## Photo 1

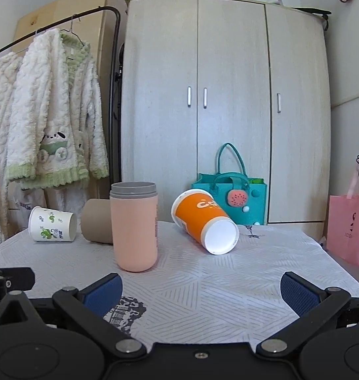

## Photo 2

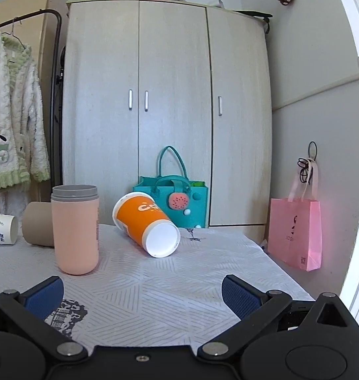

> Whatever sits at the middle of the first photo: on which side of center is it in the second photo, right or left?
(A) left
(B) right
A
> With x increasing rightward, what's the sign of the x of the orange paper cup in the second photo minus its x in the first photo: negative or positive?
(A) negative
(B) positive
A
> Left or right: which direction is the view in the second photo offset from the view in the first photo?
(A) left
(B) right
B
